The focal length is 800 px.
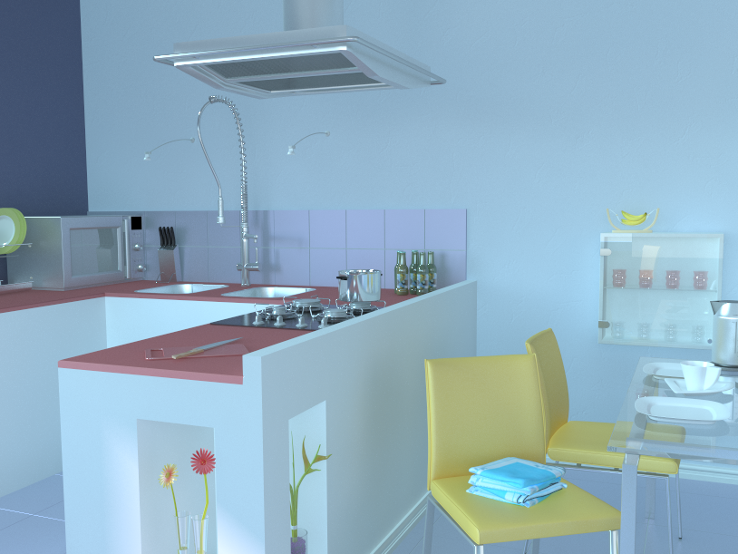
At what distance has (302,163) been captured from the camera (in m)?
3.91

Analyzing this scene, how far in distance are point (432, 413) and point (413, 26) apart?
205cm

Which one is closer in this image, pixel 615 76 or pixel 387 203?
pixel 615 76

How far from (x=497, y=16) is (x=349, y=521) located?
7.44 feet

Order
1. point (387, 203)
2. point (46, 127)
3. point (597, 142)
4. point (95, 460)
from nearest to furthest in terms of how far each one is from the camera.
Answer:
1. point (95, 460)
2. point (597, 142)
3. point (387, 203)
4. point (46, 127)

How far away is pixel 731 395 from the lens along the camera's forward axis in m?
2.32

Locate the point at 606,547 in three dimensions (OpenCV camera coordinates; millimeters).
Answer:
(793, 901, 2694)

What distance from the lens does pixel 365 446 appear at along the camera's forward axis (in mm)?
2432

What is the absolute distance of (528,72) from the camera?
348cm

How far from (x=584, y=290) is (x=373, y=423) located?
1.39m

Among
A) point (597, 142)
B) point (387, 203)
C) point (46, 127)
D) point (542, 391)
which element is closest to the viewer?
point (542, 391)

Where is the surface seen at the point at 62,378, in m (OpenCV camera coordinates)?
(-0.79, 0.26, 2.04)

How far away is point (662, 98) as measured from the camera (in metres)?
3.29

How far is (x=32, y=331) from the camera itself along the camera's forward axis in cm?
327

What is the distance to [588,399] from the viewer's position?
350cm

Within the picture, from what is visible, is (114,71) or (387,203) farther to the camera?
(114,71)

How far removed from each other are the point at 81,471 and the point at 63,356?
152 centimetres

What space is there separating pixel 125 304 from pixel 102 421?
1714 mm

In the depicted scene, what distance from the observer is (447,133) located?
3.64 meters

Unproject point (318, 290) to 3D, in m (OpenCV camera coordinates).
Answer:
(-0.23, 0.06, 3.72)

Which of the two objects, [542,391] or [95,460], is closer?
[95,460]

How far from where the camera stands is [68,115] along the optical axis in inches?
168

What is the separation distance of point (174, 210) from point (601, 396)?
2.32m
